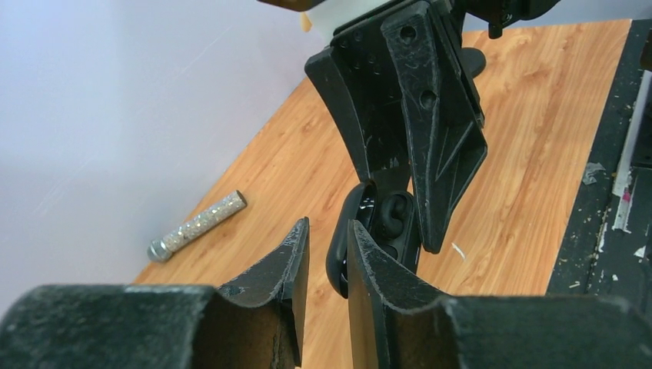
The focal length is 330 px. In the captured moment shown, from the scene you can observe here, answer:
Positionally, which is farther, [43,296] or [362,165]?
[362,165]

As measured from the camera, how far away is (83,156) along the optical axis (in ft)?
1.979

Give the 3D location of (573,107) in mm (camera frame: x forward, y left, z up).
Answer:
(535, -394, 131)

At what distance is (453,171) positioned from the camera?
0.635ft

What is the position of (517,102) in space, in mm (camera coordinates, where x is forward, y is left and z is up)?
(588, -331, 152)

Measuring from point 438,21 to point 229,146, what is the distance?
2.407ft

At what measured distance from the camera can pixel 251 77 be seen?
83.4 cm

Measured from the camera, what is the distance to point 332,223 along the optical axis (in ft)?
1.937

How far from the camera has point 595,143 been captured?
1.597 ft

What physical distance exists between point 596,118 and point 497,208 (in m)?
0.219

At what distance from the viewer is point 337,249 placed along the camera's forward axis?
162mm

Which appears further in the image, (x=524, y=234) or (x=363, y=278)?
(x=524, y=234)

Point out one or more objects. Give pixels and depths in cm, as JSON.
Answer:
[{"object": "black earbud", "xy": [396, 210], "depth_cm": 17.7}]

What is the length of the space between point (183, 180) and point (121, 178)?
128mm

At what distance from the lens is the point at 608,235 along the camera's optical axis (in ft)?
1.324

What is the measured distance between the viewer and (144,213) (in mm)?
706

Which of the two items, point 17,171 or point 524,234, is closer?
point 524,234
